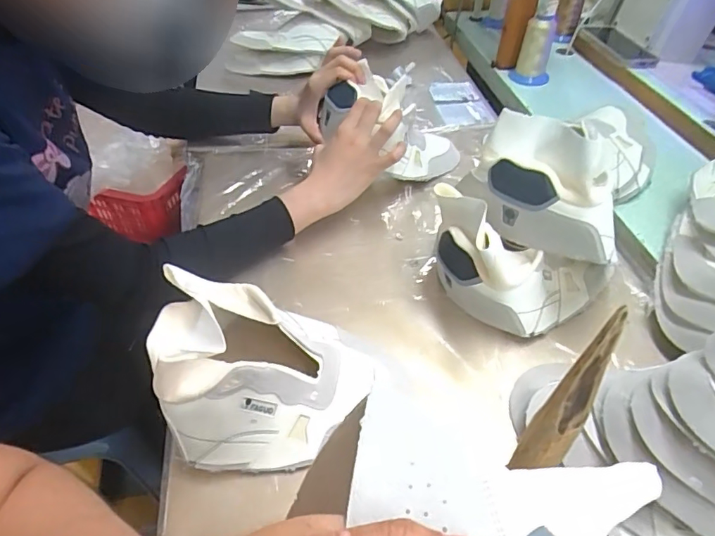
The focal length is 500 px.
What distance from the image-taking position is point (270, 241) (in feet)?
1.99

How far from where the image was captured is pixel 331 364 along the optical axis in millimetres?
471

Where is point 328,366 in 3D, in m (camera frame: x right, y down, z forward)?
(-0.027, 0.093, 0.467)

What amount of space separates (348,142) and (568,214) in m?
0.27

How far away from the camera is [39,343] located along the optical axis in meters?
0.56

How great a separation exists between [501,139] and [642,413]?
0.28m

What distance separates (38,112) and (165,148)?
0.52 meters

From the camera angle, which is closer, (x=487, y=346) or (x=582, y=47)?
(x=487, y=346)

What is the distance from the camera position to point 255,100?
2.496ft

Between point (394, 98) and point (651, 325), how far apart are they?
1.294ft

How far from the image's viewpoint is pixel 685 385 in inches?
13.68

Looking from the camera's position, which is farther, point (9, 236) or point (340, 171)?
point (340, 171)

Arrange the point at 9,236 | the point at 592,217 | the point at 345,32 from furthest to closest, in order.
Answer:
1. the point at 345,32
2. the point at 592,217
3. the point at 9,236

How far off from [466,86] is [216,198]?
518mm

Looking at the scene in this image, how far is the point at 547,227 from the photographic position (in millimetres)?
479

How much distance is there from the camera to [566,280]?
558 millimetres

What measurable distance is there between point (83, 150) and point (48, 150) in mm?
107

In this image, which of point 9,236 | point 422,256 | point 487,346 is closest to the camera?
point 9,236

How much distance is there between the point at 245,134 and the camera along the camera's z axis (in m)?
0.78

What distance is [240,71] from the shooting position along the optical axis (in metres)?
0.97

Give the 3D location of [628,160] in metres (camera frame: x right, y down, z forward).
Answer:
(0.354, -0.141, 0.646)

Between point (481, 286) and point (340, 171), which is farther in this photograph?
point (340, 171)

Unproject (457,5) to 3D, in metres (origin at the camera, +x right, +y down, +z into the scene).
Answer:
(0.231, -0.608, 1.149)
